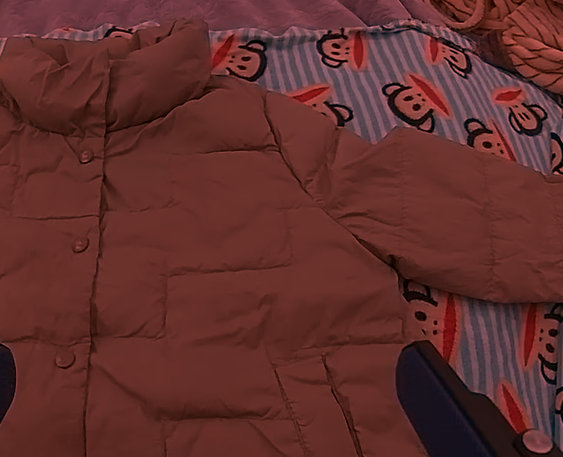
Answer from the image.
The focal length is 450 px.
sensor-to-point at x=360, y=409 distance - 30.9 centimetres.
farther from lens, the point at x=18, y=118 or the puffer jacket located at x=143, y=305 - The point at x=18, y=118.
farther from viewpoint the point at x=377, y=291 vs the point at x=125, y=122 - The point at x=125, y=122.
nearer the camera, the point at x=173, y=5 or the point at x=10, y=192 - The point at x=10, y=192.
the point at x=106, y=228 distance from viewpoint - 37.0 centimetres.
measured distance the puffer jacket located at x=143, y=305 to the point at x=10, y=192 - 17.7 centimetres.
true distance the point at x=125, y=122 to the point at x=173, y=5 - 25.6 centimetres.
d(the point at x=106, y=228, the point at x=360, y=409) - 25.6 centimetres.
